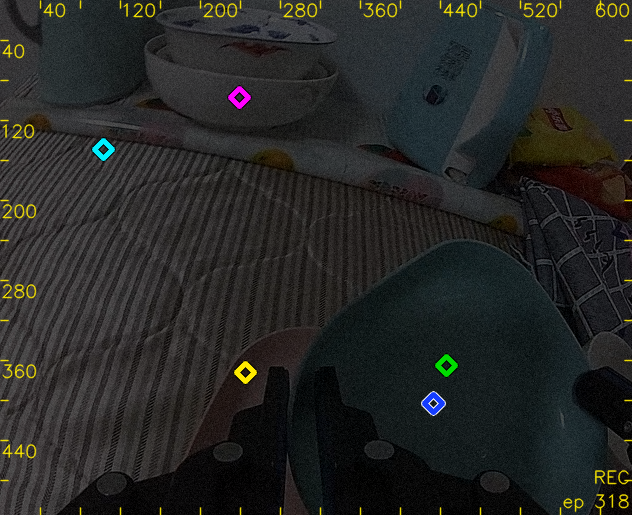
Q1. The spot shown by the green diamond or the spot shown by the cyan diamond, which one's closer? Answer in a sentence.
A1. Comparing the spot shown by the cyan diamond and the spot shown by the green diamond, the smaller distance from the camera belongs to the spot shown by the green diamond.

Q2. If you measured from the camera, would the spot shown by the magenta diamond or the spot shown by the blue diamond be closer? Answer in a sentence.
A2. Weighing the spot shown by the magenta diamond against the spot shown by the blue diamond for camera distance, the nearer is the spot shown by the blue diamond.

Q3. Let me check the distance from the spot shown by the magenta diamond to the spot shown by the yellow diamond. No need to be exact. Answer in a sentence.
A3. A straight line from the spot shown by the magenta diamond to the spot shown by the yellow diamond would be 21 centimetres long.

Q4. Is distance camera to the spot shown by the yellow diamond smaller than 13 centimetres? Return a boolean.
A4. false

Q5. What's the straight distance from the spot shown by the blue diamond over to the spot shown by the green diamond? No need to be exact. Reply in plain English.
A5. Straight-line distance, the spot shown by the blue diamond to the spot shown by the green diamond: 2 centimetres.

